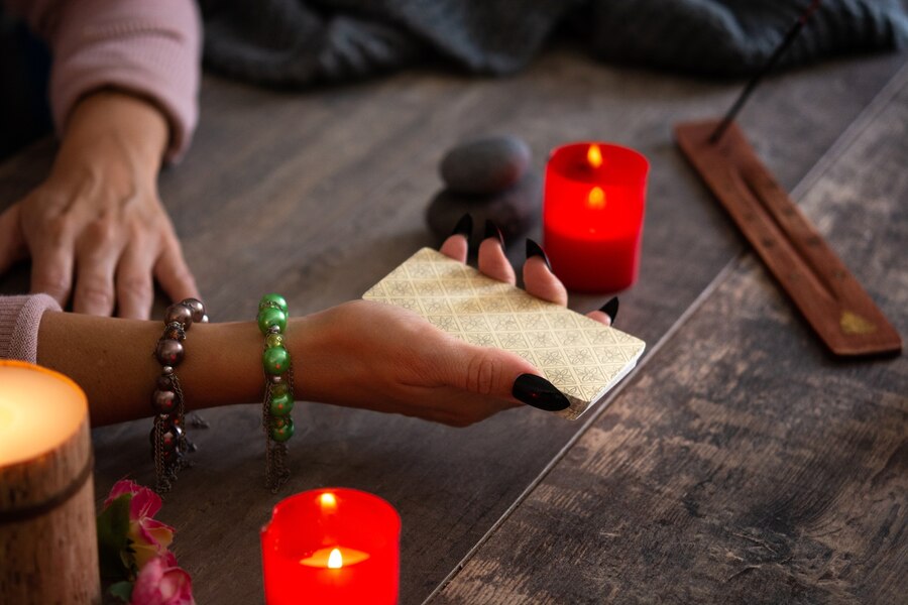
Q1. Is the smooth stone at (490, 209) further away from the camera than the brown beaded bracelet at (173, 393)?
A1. Yep

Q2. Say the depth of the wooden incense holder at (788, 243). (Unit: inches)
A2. 33.8 inches

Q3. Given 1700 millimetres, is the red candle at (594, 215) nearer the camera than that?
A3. Yep

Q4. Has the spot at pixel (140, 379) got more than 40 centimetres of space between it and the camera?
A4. Yep

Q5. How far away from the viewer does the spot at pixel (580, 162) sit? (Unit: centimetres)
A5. 82.9 centimetres

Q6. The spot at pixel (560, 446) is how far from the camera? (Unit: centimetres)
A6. 72.2 centimetres

